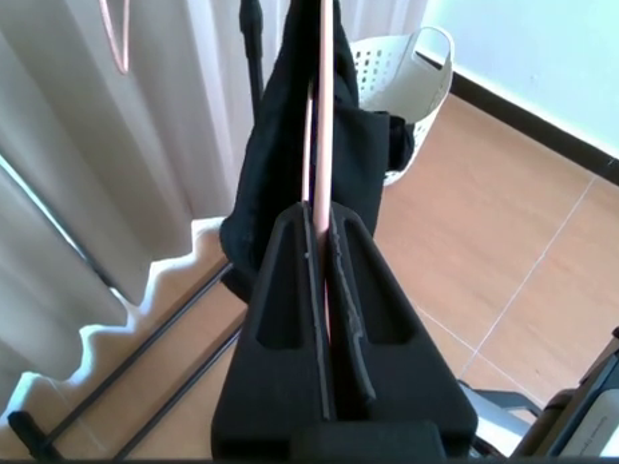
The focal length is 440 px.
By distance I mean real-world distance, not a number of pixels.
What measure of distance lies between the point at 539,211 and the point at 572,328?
0.377m

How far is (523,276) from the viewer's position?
127.4 centimetres

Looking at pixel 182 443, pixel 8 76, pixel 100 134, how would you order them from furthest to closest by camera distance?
pixel 182 443 > pixel 100 134 > pixel 8 76

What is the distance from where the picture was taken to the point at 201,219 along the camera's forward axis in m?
1.290

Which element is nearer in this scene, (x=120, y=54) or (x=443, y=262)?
(x=120, y=54)

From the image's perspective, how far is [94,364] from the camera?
1.122m

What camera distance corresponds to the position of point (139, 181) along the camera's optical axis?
963mm

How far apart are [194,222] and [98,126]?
54.5 cm

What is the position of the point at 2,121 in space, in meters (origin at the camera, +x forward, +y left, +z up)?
(0.634, 0.471, 0.170)

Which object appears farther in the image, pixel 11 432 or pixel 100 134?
pixel 11 432

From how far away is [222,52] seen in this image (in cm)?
88.9

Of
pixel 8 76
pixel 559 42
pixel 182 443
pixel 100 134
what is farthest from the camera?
pixel 559 42

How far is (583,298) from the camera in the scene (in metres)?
1.240

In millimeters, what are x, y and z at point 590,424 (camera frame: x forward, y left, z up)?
(319, -200, -138)

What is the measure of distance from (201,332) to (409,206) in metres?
0.742

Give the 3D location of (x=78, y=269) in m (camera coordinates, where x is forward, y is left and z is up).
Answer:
(0.941, 0.520, -0.083)

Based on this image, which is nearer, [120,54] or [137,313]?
[120,54]

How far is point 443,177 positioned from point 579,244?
44.3 cm

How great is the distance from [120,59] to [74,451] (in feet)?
3.000

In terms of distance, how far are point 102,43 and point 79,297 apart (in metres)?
0.605

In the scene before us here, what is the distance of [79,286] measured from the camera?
0.984 m

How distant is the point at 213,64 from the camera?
2.910 feet

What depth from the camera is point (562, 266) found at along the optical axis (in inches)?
50.85
